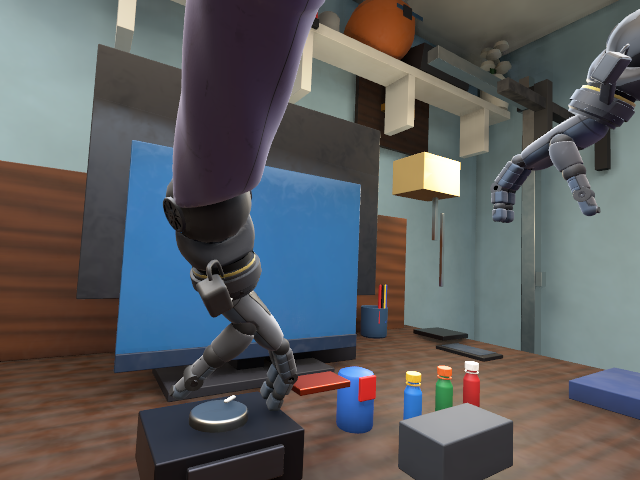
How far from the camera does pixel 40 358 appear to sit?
0.819 metres

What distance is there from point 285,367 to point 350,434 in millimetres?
215

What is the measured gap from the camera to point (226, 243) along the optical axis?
0.320m

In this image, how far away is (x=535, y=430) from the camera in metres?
0.554

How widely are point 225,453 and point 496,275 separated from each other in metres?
2.613

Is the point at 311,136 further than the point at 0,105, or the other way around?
the point at 0,105

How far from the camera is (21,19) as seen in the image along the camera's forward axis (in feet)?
4.296

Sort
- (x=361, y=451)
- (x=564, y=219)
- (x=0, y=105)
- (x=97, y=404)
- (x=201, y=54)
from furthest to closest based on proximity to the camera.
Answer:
1. (x=564, y=219)
2. (x=0, y=105)
3. (x=97, y=404)
4. (x=361, y=451)
5. (x=201, y=54)

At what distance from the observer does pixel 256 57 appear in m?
0.186

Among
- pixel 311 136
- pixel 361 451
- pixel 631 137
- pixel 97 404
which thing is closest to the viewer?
pixel 361 451

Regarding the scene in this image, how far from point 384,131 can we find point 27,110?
162.8cm

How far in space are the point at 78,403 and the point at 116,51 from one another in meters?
0.585

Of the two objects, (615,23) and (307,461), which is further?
(615,23)

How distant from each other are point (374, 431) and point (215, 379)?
0.312 m

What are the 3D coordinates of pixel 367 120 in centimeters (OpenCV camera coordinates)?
(28.0, -70.4, 211.8)

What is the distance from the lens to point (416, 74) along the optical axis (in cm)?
196.3

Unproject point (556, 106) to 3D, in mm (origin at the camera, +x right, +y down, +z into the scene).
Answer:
(1126, -635, 1712)

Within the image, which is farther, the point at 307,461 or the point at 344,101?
the point at 344,101

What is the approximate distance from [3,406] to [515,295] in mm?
2616

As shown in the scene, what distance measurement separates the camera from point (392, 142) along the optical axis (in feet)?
7.289

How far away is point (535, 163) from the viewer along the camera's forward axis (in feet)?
1.519

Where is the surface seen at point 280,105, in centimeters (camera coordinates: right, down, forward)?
(-2.5, -8.4, 22.4)

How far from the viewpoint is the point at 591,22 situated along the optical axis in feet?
7.119
